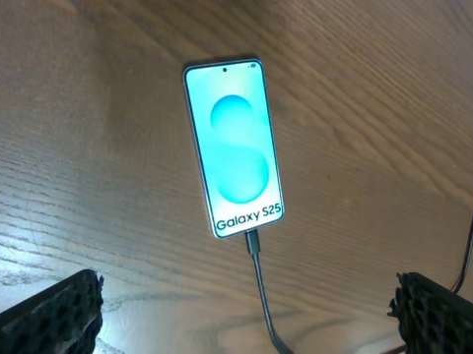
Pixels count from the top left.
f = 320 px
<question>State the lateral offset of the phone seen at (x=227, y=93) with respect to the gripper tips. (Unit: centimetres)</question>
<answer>Left 1.7cm.</answer>
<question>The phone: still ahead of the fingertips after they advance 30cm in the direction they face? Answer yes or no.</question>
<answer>No.</answer>
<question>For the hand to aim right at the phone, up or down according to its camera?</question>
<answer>Up.</answer>
